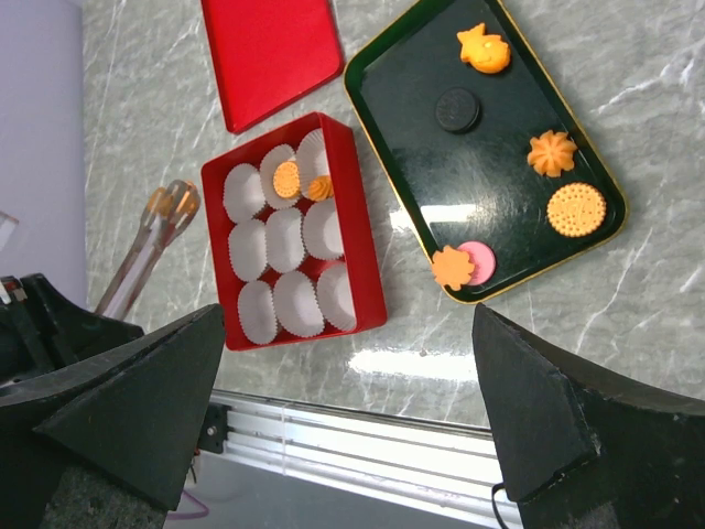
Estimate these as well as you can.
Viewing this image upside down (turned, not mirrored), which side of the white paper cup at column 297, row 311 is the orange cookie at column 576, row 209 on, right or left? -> Left.
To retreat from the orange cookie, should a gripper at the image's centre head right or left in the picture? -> Left.
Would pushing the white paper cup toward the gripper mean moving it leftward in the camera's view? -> No.
